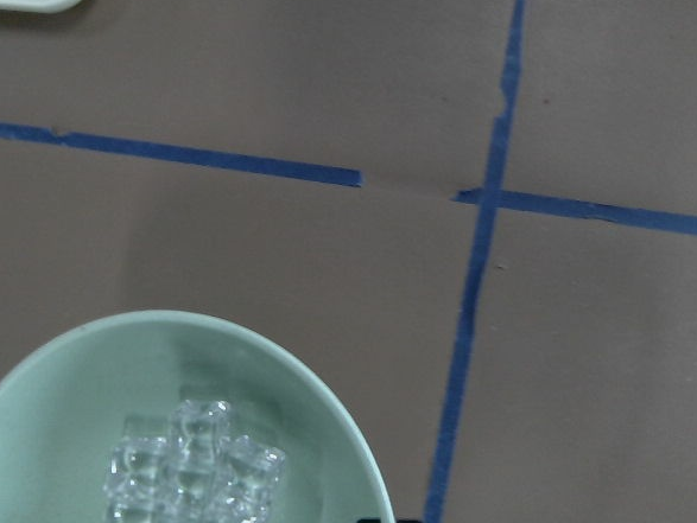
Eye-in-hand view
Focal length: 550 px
<question>How far is point (77, 419) to point (57, 217) (centimeters)? Digits only.</question>
<answer>19.2</answer>
<question>How far is it from point (524, 467) over to point (664, 141) (centimeters)? Digits only.</question>
<answer>18.9</answer>
<question>How far away does point (77, 419) sit from the point where this was shot (centimeters)? Digits only.</question>
<answer>18.5</answer>
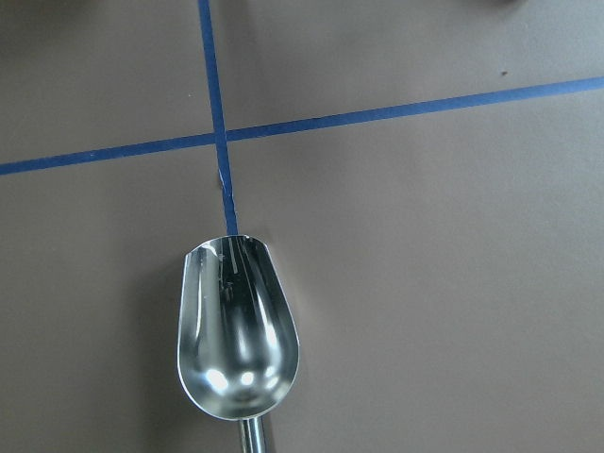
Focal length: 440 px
<question>How far is point (371, 296) to point (310, 209) (centimeters)? Digits only.</question>
<answer>9.4</answer>
<question>How far is it from point (149, 72) over to point (96, 343) (centimeters)? Digits only.</question>
<answer>24.9</answer>
<question>How far away does point (96, 343) sit from the point where this was shot (centimeters)? Digits only.</question>
<answer>39.0</answer>
